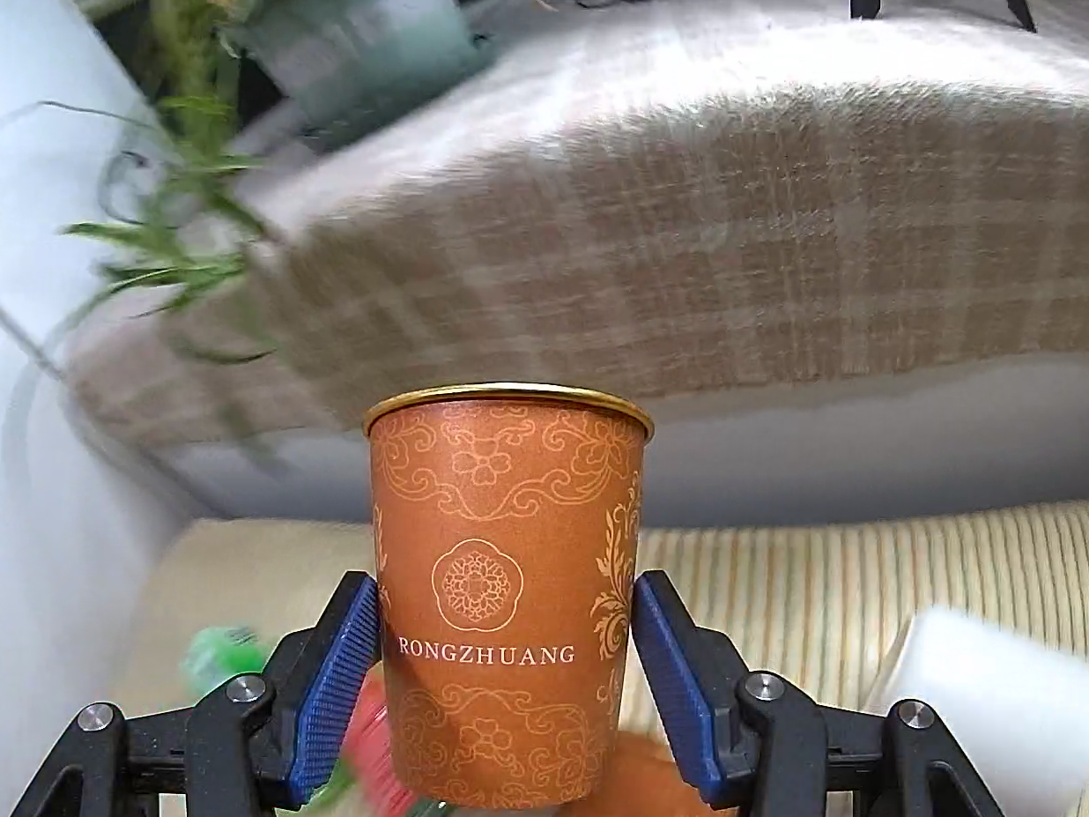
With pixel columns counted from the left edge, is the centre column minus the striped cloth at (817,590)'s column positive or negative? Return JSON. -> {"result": "negative"}
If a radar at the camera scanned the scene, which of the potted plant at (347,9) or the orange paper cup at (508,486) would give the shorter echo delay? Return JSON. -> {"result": "the orange paper cup"}
